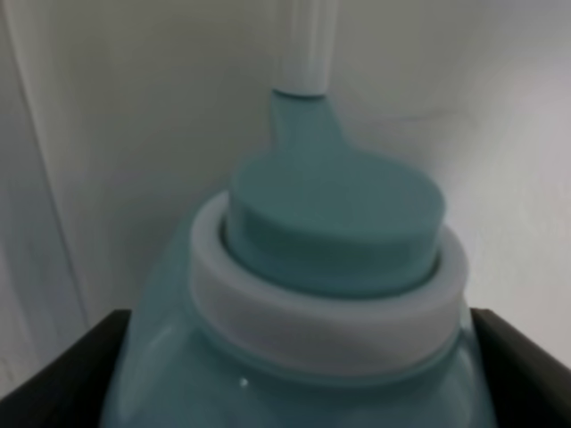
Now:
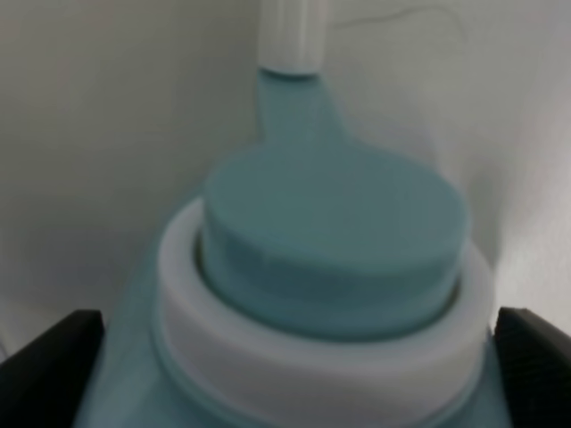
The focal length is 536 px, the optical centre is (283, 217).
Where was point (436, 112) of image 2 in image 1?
[455, 184]
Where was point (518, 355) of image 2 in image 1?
on the gripper
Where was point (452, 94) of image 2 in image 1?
[467, 171]
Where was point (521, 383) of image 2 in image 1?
on the gripper
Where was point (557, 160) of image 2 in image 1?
[545, 224]
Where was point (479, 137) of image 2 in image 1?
[487, 204]
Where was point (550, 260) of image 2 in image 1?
[543, 302]
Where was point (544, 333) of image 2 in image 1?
on the gripper
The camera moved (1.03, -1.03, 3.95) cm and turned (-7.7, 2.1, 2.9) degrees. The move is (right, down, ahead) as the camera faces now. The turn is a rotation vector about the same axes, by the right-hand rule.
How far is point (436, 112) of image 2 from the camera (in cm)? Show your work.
In image 1: (455, 184)
Lens distortion: small
Corrected for the turn = (455, 184) rotated by (7.7, -2.1, -2.9) degrees = (433, 103)
Parallax in y = 103 − 112 = -9 px, too small to triangulate
Estimated depth ≈ 10.9 cm
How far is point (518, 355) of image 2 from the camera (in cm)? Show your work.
In image 1: it moves with the camera, so can't triangulate
Estimated depth ≈ 10.8 cm
